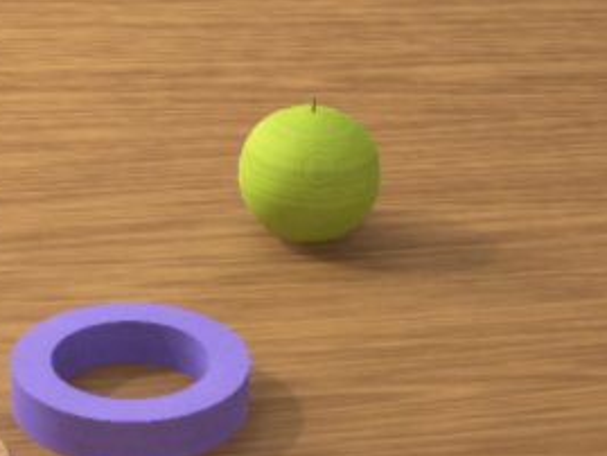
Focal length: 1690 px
Depth reading at the spot at pixel (19,371) in centimeters? Number only. Answer: 79.1
How far from the camera would you say the spot at pixel (382,30) is in centimeters? Number only. Answer: 134.5
Depth of the spot at pixel (229,152) from the viewer in centimeters? Number only. Answer: 110.4
Let me check the distance from the spot at pixel (267,224) to the spot at pixel (19,371). Measure in centimeters. Number only. Answer: 22.3
Looking at this photo, what's the depth of the spot at pixel (208,339) in centimeters? Number only. Answer: 82.8
Range to the spot at pixel (486,220) in centimeters? Number only. Answer: 103.2
From this vantage point, how far off is the spot at pixel (267,224) in centimeters? Number only. Answer: 97.0
What's the distance from my viewpoint to the spot at pixel (224,154) in centimeters? Number only. Answer: 110.1
